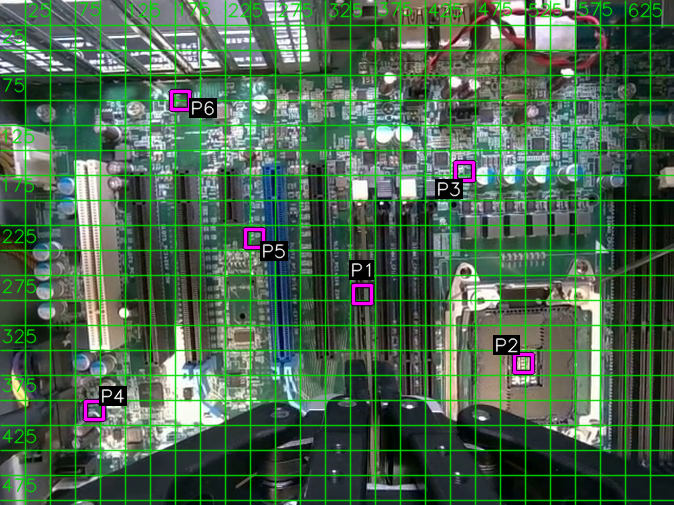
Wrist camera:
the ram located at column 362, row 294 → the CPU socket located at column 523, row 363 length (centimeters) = 9
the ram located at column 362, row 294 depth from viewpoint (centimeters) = 20
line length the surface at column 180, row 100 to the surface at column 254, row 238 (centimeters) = 7
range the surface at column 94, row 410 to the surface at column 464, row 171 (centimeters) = 22
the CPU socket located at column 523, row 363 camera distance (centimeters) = 20
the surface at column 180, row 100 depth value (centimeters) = 19
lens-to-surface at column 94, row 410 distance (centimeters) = 20
